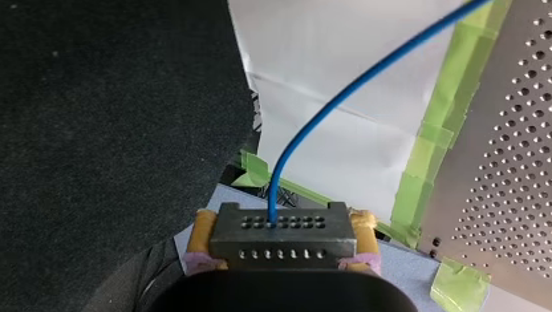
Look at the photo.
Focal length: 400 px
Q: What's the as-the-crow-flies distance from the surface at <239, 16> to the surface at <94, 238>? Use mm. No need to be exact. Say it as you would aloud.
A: Three hundred fifty-five millimetres
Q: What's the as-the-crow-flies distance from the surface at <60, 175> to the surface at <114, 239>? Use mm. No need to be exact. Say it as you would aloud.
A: One hundred thirteen millimetres
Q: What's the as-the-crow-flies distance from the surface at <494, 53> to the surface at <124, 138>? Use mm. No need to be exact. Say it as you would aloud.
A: Four hundred twenty millimetres
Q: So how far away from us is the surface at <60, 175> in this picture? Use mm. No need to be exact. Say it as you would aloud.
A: Four hundred forty-eight millimetres
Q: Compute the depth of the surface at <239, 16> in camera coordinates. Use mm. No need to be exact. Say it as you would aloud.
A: Five hundred seventy-eight millimetres
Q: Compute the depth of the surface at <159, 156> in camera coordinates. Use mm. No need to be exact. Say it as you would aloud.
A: Five hundred twenty-nine millimetres
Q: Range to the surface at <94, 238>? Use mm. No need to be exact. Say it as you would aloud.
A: Four hundred ninety-one millimetres
